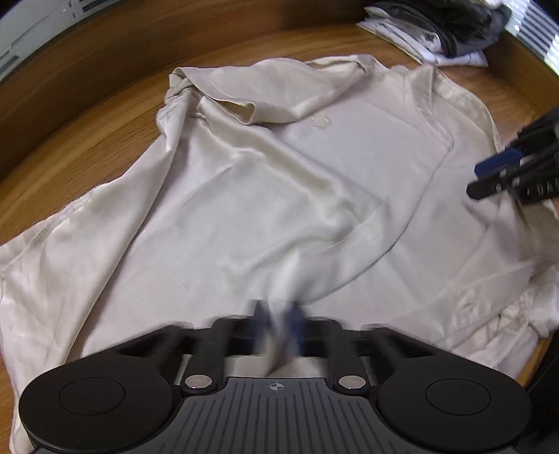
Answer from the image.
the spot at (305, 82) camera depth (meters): 0.232
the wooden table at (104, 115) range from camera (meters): 0.251
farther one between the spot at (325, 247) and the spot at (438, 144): spot at (438, 144)
